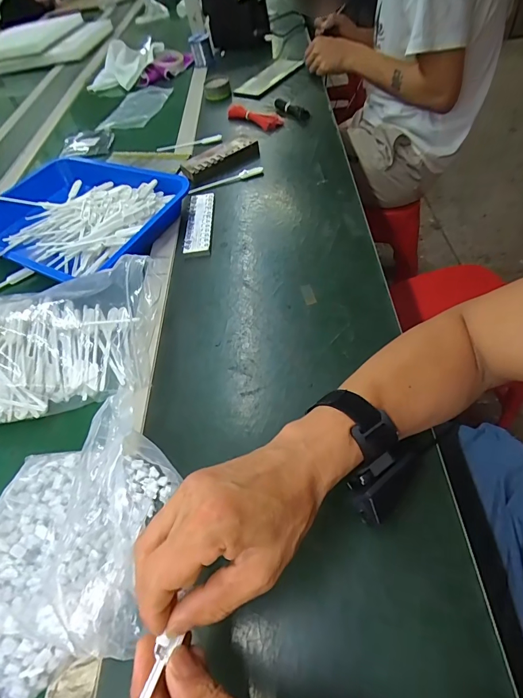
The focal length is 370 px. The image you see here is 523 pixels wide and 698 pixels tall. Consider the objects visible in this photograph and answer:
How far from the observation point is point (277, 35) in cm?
86.8

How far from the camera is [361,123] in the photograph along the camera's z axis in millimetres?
921

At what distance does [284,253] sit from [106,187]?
37.1cm

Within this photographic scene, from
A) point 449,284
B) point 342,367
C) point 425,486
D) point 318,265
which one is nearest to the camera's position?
point 425,486

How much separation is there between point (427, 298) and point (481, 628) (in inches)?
28.24

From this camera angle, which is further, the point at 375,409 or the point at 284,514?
the point at 375,409

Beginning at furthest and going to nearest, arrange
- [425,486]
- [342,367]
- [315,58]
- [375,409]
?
[315,58]
[342,367]
[425,486]
[375,409]

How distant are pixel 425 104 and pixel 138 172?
2.181 feet

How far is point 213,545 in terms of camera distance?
20.5cm

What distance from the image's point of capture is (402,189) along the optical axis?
967mm

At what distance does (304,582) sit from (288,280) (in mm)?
341

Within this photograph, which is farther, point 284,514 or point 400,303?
point 400,303

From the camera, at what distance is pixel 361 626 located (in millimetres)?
281

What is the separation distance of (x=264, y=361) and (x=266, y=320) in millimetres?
63

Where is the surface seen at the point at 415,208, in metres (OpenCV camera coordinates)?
(0.440, -0.402, 1.066)

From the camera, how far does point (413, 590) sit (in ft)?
0.94

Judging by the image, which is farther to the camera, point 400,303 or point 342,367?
point 400,303

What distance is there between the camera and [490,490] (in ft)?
1.55

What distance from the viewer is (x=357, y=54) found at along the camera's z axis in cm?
69.9

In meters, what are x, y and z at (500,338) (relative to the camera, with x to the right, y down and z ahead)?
(0.193, -0.008, 0.301)

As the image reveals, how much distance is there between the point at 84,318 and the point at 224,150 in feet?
1.29

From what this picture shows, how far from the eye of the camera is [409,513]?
0.32 m

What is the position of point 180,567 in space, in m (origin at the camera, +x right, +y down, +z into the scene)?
(-0.044, 0.118, 0.201)
